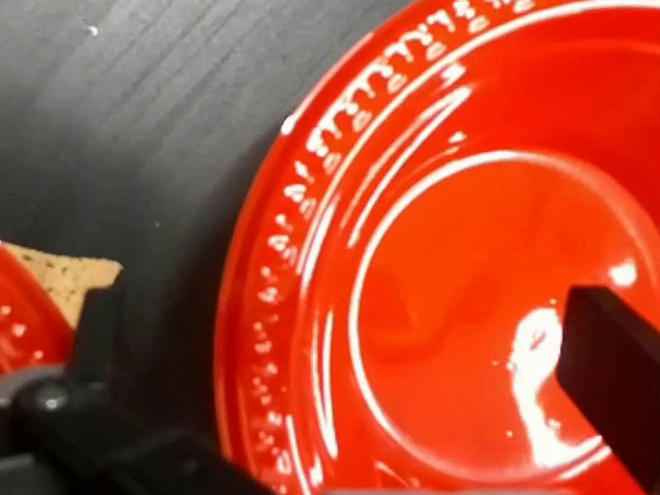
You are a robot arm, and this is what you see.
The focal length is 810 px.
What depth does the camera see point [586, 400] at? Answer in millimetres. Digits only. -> 160
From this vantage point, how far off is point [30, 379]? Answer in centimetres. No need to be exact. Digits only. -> 12
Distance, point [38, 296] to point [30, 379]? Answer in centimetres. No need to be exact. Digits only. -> 3
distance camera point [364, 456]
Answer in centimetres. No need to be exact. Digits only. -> 22
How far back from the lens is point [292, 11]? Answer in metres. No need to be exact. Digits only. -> 0.21
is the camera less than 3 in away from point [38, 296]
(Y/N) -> N.
